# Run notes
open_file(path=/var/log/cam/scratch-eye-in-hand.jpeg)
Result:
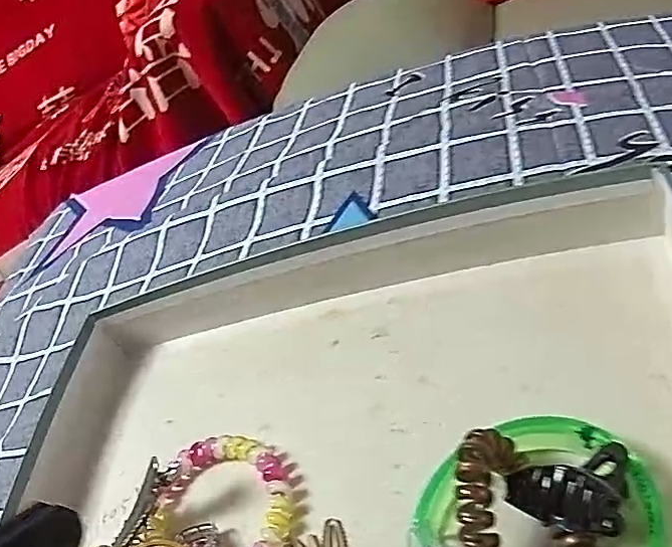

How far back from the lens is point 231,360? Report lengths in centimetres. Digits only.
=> 28.8
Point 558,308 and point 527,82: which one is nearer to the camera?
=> point 558,308
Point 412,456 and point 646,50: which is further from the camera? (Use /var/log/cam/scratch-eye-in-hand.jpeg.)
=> point 646,50
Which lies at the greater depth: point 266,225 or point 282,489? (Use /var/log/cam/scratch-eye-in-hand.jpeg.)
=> point 266,225
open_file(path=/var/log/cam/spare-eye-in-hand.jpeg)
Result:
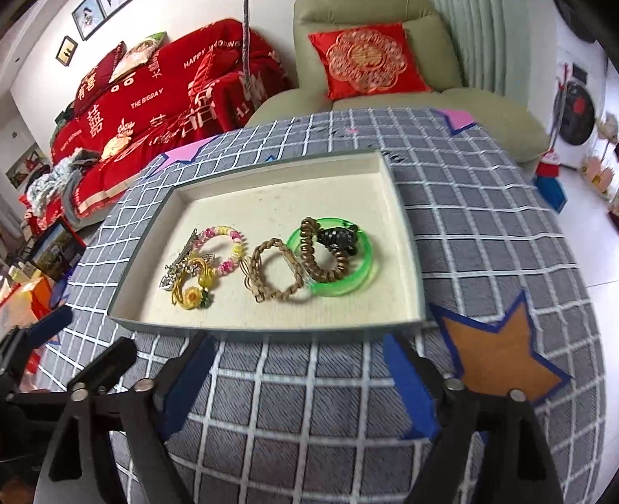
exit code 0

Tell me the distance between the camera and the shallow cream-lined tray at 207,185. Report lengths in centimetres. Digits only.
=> 31.9
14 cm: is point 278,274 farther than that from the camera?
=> Yes
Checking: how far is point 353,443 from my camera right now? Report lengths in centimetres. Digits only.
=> 12.7
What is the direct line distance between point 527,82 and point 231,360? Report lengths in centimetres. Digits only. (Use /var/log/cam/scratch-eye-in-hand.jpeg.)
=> 25.1
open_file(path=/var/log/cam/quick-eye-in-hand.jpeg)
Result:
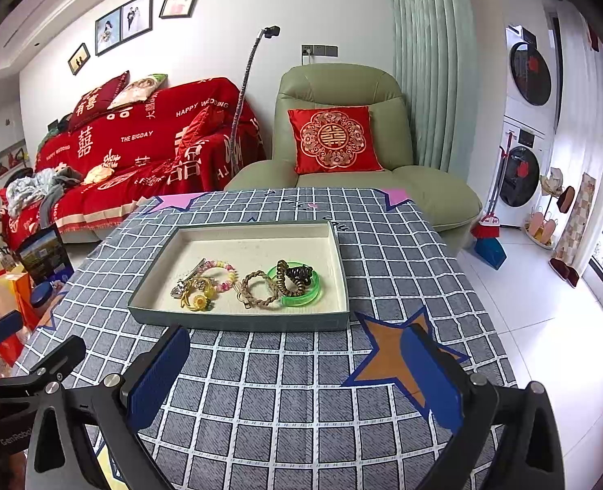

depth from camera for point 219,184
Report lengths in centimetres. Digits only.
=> 101.0
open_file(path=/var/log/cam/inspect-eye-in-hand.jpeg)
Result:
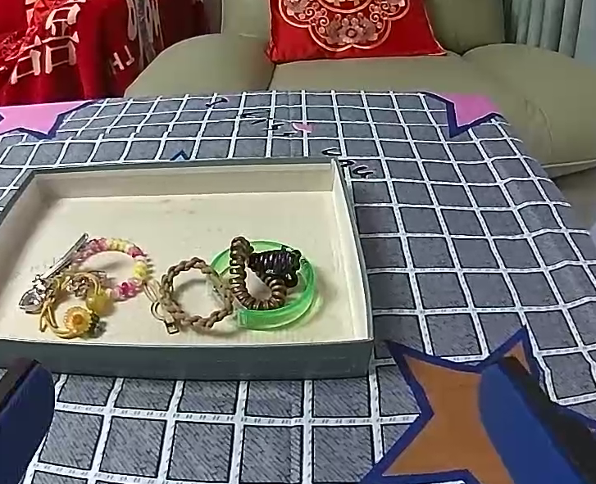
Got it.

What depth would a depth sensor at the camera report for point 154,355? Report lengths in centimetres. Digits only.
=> 28.0
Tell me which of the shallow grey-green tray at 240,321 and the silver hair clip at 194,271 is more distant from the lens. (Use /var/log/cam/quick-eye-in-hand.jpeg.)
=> silver hair clip
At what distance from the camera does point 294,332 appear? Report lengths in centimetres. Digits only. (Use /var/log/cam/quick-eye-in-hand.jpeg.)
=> 28.8
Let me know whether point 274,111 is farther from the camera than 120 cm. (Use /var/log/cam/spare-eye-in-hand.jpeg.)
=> No
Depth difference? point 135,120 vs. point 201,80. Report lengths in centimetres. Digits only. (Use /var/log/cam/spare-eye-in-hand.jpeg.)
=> 43.8
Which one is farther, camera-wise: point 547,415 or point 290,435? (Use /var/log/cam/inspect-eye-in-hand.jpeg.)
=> point 290,435
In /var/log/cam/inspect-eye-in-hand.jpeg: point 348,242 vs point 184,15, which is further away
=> point 184,15
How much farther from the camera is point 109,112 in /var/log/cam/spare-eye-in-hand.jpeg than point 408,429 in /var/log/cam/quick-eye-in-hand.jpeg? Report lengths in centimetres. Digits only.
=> 105.3
